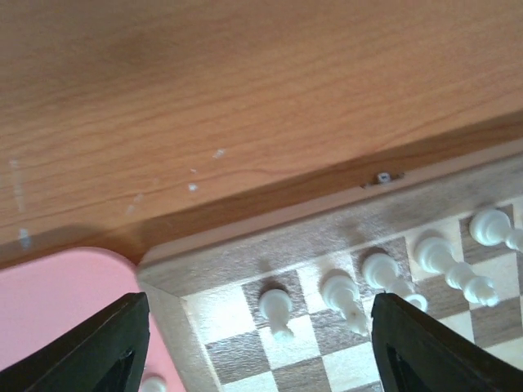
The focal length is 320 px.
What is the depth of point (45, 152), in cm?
17.1
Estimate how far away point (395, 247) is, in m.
0.172
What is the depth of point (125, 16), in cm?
15.7
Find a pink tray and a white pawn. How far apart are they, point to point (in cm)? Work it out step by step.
Pink tray: pixel (50, 294), depth ≈ 18.8 cm
White pawn: pixel (435, 251), depth ≈ 16.4 cm
Gap across the image ≈ 21.7 cm
Depth gap = 18.8 − 16.4 = 2.4 cm
Total distance = √(gap across the image² + depth gap²) = √(21.7² + 2.4²) = 21.8 cm
